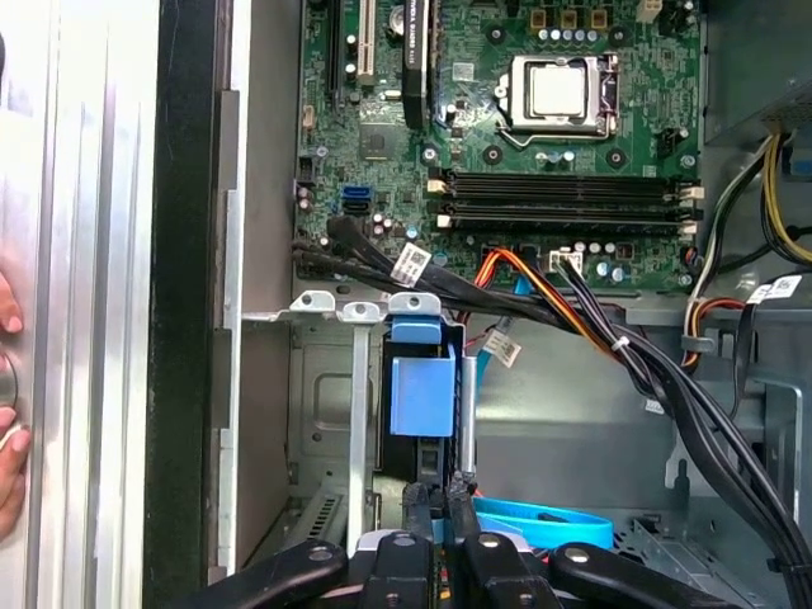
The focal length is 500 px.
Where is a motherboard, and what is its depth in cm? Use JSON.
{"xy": [472, 127], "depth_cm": 30.7}
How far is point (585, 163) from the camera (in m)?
0.30
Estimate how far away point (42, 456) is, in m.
0.34
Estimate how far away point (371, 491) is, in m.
0.17
